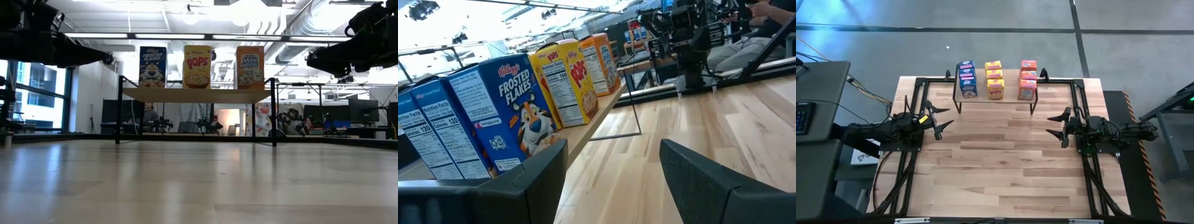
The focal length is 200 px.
### Tell me the sideways distance I'd have to cover to line up with the cereal boxes at (522, 106). Answer in a sentence.
The lateral shift required before the jaws line up with the cereal boxes at (522, 106) is 8.7 cm to the left.

### Would the hand remain short of the cereal boxes at (522, 106) following a 15 cm forward move along its axis? (Y/N)
N.

